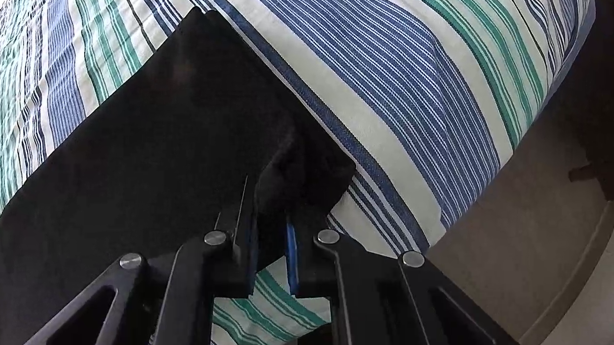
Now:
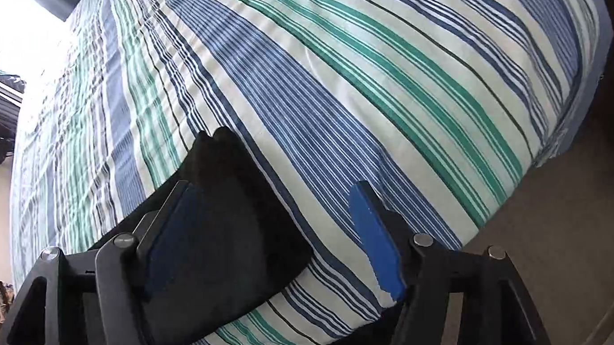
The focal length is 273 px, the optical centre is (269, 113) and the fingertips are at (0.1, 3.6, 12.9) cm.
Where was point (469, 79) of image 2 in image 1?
out of view
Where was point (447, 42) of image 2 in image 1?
out of view
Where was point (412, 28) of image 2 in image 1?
out of view
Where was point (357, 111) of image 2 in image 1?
[399, 1]
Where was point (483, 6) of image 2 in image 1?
out of view
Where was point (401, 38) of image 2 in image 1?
out of view
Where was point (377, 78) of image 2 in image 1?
out of view
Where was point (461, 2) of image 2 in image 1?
out of view
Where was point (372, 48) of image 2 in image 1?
out of view
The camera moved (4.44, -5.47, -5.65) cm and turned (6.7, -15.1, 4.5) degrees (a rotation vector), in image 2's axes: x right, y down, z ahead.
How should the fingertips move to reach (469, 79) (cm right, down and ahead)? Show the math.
Same point in image 1: out of view, so can't triangulate
Estimated depth: about 13.6 cm
Right of the camera: about 12.6 cm
Down from the camera: about -2.1 cm
From the fingertips = (right, down, depth) - fingertips = (12.6, -2.1, 13.6) - (0.1, 3.6, 12.9) = (12.5, -5.7, 0.7) cm
Would closing now pinch that exact spot? no
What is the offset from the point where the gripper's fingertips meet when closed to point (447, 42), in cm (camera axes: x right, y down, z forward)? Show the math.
Same point in image 1: out of view, so can't triangulate
Estimated depth: about 15.0 cm
Right of the camera: about 12.0 cm
Down from the camera: about -4.7 cm
From the fingertips = (right, down, depth) - fingertips = (12.0, -4.7, 15.0) - (0.1, 3.6, 12.9) = (11.9, -8.3, 2.1) cm
Would closing now pinch that exact spot? no
